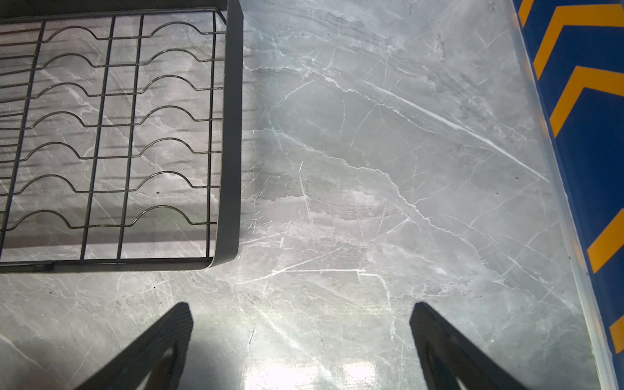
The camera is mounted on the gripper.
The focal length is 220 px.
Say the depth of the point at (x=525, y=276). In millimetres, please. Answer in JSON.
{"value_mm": 233}
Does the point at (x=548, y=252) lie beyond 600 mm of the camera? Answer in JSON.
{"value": false}
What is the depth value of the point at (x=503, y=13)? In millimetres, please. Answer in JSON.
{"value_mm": 288}
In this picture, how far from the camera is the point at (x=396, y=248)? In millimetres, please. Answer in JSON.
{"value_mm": 242}
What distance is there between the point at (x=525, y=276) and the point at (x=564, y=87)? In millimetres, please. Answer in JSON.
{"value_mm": 243}
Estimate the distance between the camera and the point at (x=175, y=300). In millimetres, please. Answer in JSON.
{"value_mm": 239}
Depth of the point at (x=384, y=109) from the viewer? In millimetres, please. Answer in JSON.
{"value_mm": 270}
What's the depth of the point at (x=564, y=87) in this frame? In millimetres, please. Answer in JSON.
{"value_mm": 288}
